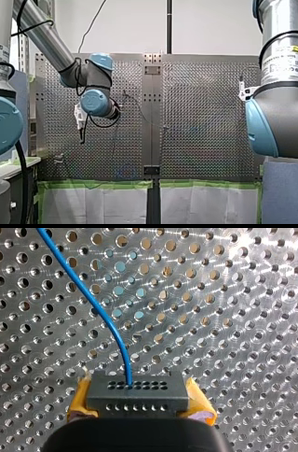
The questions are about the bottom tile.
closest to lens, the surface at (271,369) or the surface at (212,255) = the surface at (212,255)
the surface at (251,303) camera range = 12 inches
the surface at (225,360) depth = 12 inches
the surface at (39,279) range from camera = 10 inches
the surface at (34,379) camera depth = 12 inches
